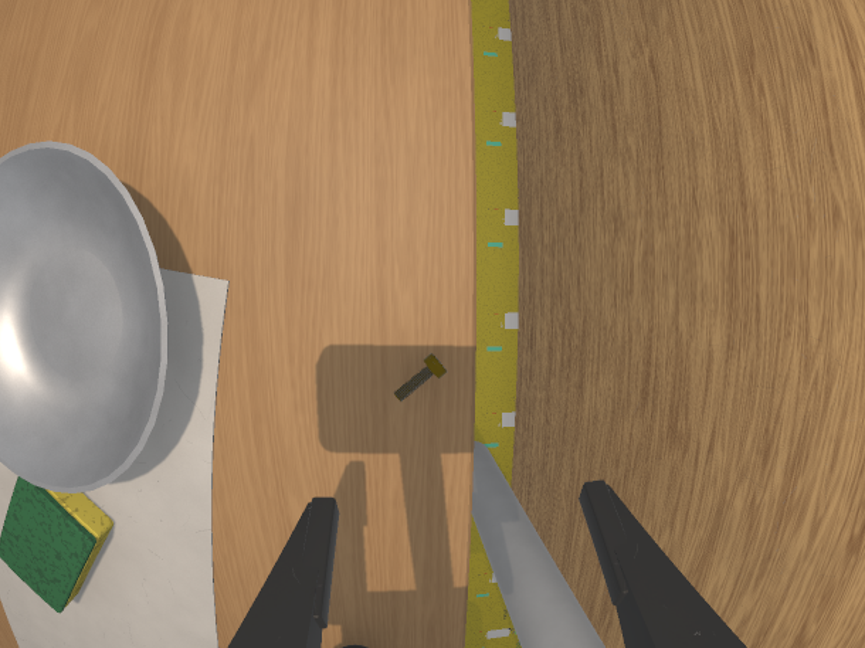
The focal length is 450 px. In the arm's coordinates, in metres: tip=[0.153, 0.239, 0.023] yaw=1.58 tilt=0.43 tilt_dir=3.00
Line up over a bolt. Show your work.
Bolt: at (421, 376)
Going straight down, the gripper lands at: (430, 407)
Offset right in the image ≈ -0.004 m
Offset up in the image ≈ 0.017 m
Image right, in the arm's axes = (cos(yaw), sin(yaw)) = (cos(1.58), sin(1.58)) = (-0.009, 1.000)
Image up, in the arm's axes = (-sin(yaw), cos(yaw)) = (-1.000, -0.009)
Move = offset right × image right + offset up × image up = -0.004 × (-0.009, 1.000) + 0.017 × (-1.000, -0.009) = (-0.017, -0.004) m
New position = tip + move = (0.153, 0.239) + (-0.017, -0.004) = (0.136, 0.235) m
Length of the move = √((-0.017)² + (-0.004)²) = 0.017 m
Lined up already (within 0.02 m)? 0.017 < 0.02, so yes
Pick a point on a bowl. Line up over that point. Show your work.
Bowl: at (54, 318)
Going straight down, the gripper lands at: (430, 407)
Offset right in the image ≈ -0.198 m
Offset up in the image ≈ 0.051 m
Image right, in the arm's axes = (cos(yaw), sin(yaw)) = (cos(1.58), sin(1.58)) = (-0.009, 1.000)
Image up, in the arm's axes = (-sin(yaw), cos(yaw)) = (-1.000, -0.009)
Move = offset right × image right + offset up × image up = -0.198 × (-0.009, 1.000) + 0.051 × (-1.000, -0.009) = (-0.049, -0.198) m
New position = tip + move = (0.153, 0.239) + (-0.049, -0.198) = (0.104, 0.041) m
Length of the move = √((-0.049)² + (-0.198)²) = 0.204 m
Lined up already (within 0.02 m)? 0.204 ≥ 0.02, so no
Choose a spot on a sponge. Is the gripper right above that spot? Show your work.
Sponge: at (51, 540)
Going straight down, the gripper lands at: (430, 407)
Offset right in the image ≈ -0.219 m
Offset up in the image ≈ -0.072 m
Image right, in the arm's axes = (cos(yaw), sin(yaw)) = (cos(1.58), sin(1.58)) = (-0.009, 1.000)
Image up, in the arm's axes = (-sin(yaw), cos(yaw)) = (-1.000, -0.009)
Move = offset right × image right + offset up × image up = -0.219 × (-0.009, 1.000) + (-0.072) × (-1.000, -0.009) = (0.074, -0.218) m
New position = tip + move = (0.153, 0.239) + (0.074, -0.218) = (0.227, 0.021) m
Length of the move = √(0.074² + (-0.218)²) = 0.230 m
Lined up (within 0.02 m)? 0.230 ≥ 0.02, so no
